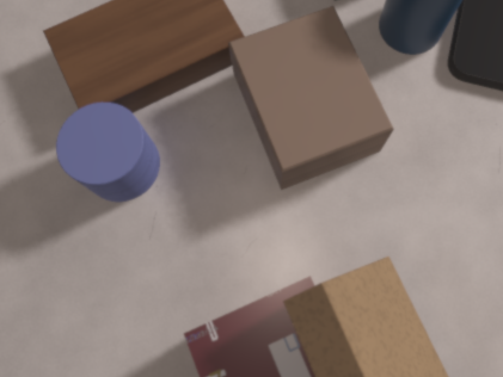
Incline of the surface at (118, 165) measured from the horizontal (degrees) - 0°
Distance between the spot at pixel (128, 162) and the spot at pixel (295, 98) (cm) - 8.3 centimeters
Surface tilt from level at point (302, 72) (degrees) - 0°
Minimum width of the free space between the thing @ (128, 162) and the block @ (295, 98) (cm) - 5.3 centimeters
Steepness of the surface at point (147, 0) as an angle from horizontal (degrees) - 0°
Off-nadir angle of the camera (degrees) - 13°
